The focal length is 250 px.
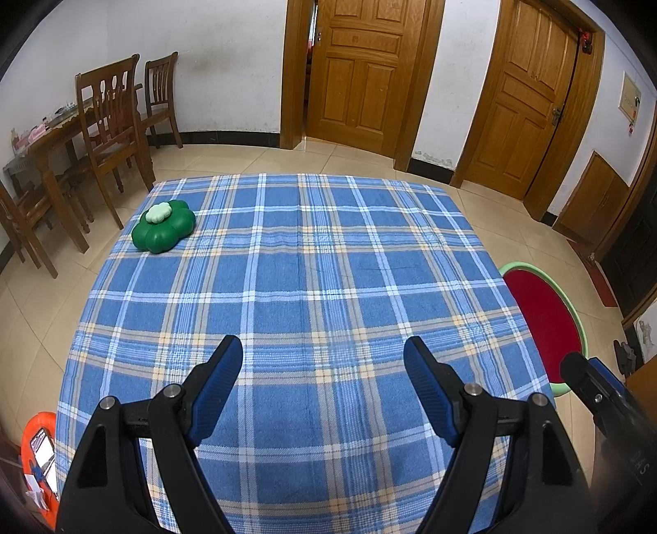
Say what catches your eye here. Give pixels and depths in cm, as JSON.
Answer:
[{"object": "green flower-shaped container", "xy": [164, 226], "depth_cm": 27.1}]

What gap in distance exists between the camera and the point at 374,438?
0.552ft

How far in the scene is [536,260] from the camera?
125.8 cm

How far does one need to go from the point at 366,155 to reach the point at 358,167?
254 millimetres

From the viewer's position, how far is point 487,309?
26.1 centimetres

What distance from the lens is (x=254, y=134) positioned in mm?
1740

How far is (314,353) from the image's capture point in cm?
21.6

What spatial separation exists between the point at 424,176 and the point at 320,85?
3.626 feet

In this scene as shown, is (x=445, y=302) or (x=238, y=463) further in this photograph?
(x=445, y=302)

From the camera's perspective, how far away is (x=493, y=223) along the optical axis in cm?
144.4

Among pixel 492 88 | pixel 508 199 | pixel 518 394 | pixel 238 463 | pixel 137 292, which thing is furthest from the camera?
pixel 508 199

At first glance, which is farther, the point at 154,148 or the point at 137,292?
the point at 154,148

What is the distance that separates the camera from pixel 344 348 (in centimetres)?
22.2

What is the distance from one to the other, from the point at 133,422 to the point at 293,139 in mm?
2051

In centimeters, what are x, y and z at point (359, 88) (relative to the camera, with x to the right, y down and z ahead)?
(26.0, -140.4, 154.9)

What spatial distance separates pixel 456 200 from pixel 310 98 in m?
1.409

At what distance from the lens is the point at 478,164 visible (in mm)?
1700

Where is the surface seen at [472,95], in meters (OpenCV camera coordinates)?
(0.972, -1.165, 1.152)
